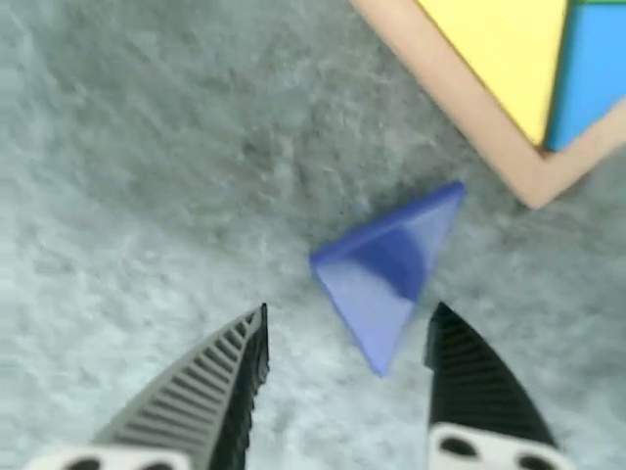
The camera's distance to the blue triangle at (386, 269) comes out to 13.2 cm.
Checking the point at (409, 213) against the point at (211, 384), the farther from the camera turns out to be the point at (409, 213).
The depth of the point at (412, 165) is 12.8 cm.
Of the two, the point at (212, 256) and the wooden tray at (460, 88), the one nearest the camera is the wooden tray at (460, 88).
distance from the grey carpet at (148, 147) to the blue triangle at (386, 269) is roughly 7.8 cm
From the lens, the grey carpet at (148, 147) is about 12.7 cm away.
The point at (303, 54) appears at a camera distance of 11.7 cm.
